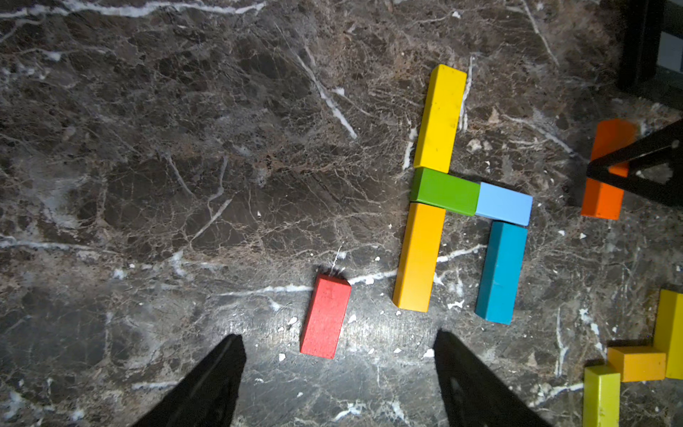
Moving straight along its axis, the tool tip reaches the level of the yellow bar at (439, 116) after 169 millimeters.
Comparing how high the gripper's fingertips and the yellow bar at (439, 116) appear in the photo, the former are lower.
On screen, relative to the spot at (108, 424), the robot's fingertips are higher.
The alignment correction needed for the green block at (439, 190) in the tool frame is 96 millimeters right and 2 millimeters up.
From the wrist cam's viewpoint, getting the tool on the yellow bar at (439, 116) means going up.
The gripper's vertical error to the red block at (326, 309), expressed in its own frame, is 76 millimeters down.
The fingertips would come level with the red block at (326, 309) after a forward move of 83 millimeters.
